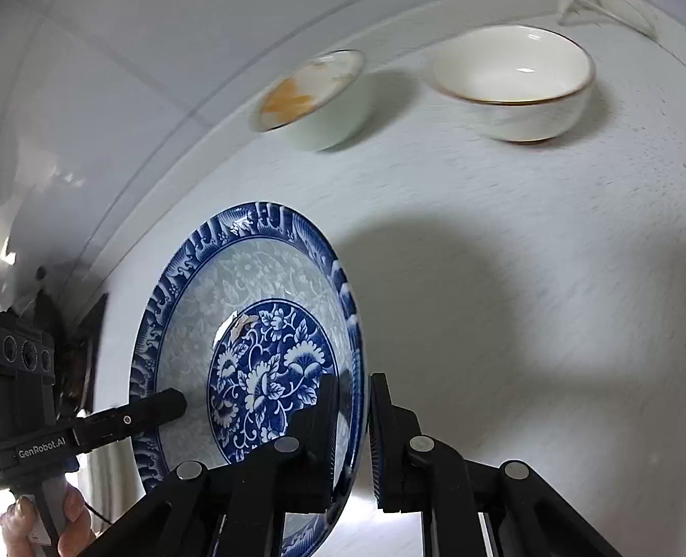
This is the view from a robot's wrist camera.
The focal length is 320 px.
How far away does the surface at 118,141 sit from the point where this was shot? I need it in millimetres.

The surface at 118,141 sits about 345 mm away.

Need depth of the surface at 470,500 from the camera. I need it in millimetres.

Approximately 49 mm.

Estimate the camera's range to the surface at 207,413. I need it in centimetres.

About 16.7 cm from the camera.

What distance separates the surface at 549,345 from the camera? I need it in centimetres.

Estimated at 14.3 cm.

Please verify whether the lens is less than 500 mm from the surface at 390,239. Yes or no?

yes

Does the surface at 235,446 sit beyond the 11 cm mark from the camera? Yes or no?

yes

